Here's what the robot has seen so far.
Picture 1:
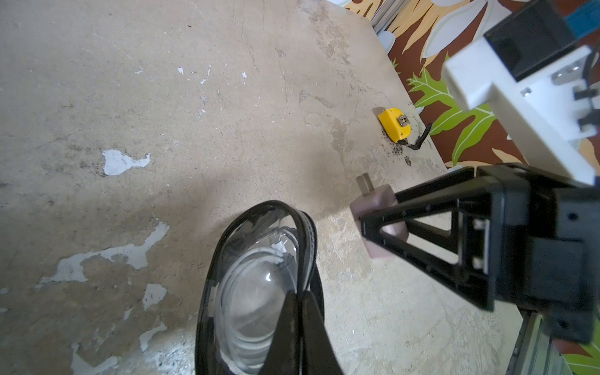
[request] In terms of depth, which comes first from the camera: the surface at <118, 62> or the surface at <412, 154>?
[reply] The surface at <118, 62> is closer.
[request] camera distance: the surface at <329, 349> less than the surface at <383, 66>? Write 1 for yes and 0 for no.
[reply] 1
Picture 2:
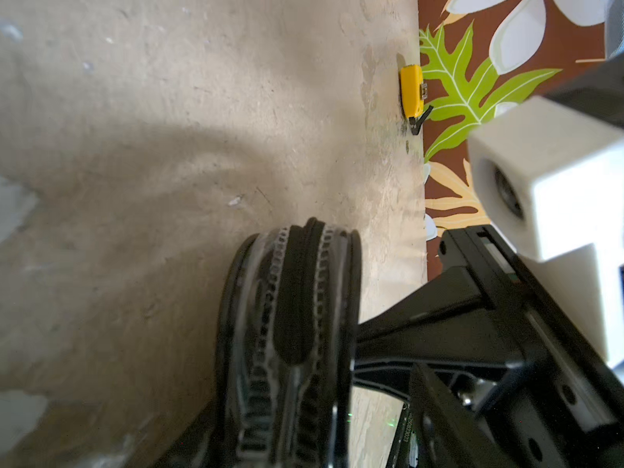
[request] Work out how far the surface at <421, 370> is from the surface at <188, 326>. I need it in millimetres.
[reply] Around 79 millimetres.
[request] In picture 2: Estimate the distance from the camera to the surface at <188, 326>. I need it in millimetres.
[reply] That's 94 millimetres.
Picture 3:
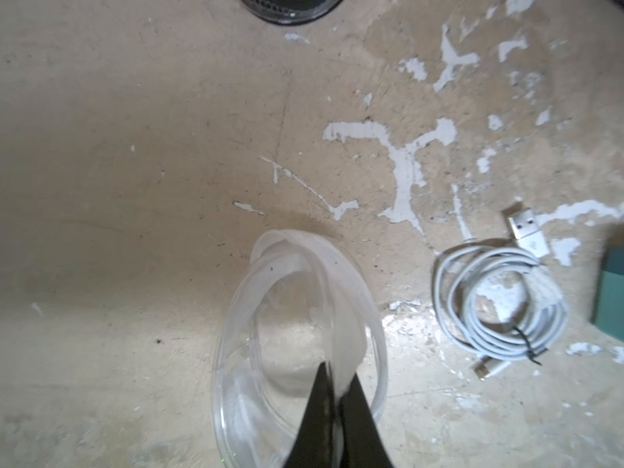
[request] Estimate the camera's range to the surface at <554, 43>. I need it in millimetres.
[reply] The surface at <554, 43> sits about 128 millimetres away.
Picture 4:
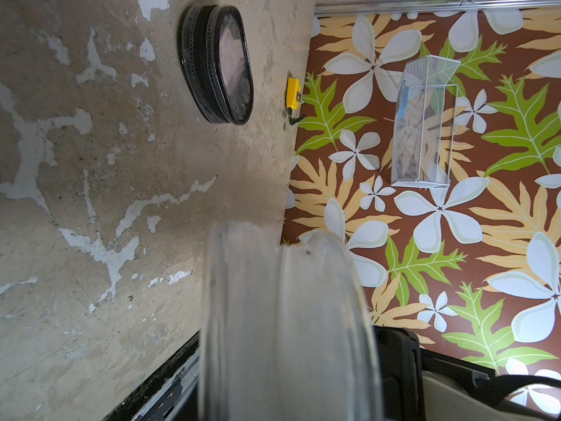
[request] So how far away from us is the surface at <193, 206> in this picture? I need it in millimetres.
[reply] About 263 millimetres.
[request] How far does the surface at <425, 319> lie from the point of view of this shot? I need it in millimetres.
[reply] It's roughly 676 millimetres from the lens.
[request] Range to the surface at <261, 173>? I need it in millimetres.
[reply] Maybe 453 millimetres.
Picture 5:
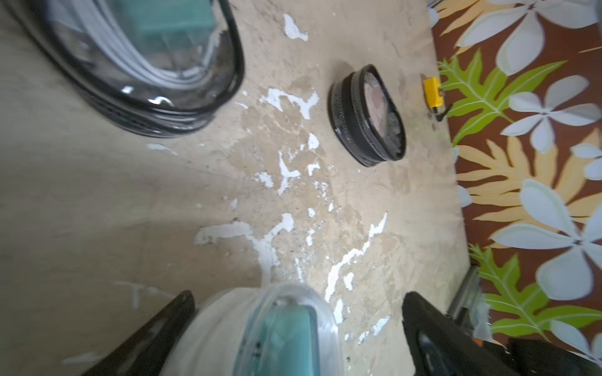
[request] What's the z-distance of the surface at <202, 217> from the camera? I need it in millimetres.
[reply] Close to 121 millimetres.
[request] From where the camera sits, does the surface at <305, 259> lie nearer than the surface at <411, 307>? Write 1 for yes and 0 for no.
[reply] 0
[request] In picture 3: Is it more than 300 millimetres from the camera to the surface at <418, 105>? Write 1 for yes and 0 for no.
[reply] 0
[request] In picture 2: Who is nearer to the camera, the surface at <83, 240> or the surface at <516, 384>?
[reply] The surface at <83, 240>, by the look of it.
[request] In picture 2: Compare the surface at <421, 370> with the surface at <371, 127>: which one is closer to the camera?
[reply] I'd say the surface at <421, 370>.
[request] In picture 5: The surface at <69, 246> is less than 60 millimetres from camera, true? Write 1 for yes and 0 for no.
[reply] 0
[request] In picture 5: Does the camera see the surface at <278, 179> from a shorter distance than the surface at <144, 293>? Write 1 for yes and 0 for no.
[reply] 0
